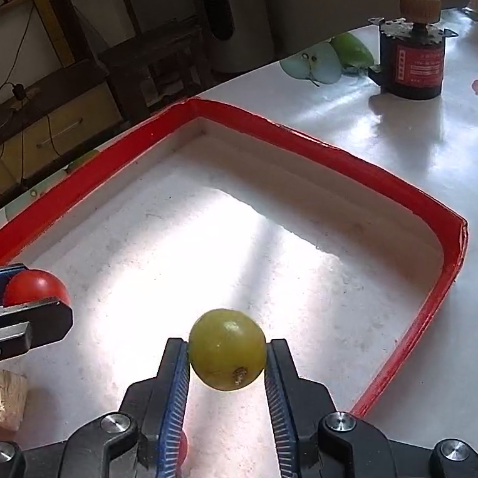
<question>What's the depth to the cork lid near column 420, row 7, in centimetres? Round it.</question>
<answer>about 22 cm</answer>
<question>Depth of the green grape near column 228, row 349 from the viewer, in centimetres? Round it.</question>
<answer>about 11 cm</answer>
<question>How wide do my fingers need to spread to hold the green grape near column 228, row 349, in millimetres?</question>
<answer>about 24 mm</answer>
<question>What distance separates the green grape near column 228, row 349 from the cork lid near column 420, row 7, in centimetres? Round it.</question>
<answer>about 28 cm</answer>
